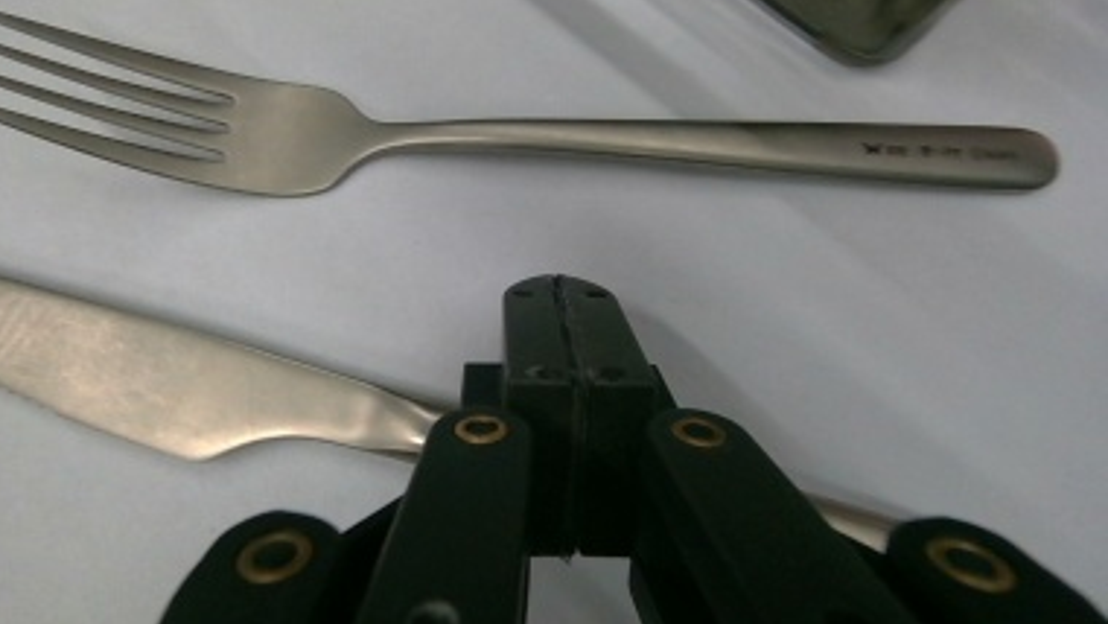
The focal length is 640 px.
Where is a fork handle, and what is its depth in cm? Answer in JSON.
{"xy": [969, 156], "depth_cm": 11.7}
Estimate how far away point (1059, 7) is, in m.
0.128
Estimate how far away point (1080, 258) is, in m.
0.116
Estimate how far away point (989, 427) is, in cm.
11.0
